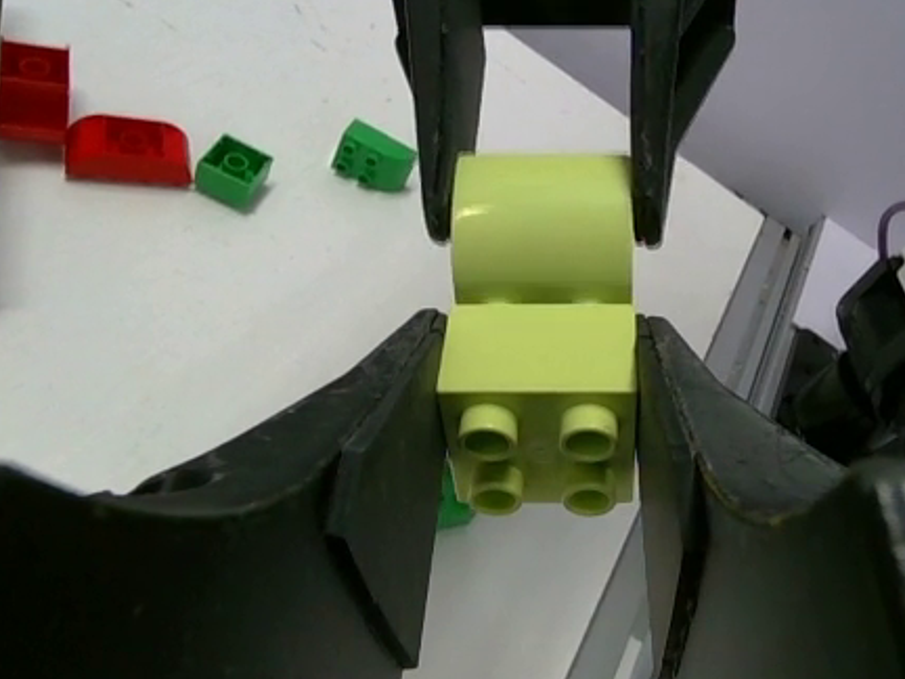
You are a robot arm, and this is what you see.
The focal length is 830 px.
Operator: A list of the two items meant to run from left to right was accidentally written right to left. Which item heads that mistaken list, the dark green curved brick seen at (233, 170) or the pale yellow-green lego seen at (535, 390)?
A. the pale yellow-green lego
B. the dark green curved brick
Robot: A
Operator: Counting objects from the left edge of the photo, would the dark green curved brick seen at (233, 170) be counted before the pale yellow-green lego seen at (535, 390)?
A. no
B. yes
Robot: B
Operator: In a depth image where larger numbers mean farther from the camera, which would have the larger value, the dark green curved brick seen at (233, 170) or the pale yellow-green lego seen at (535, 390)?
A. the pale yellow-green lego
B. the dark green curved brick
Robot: B
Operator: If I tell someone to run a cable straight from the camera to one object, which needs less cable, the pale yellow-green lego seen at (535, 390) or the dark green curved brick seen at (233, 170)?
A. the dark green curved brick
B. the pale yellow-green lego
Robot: B
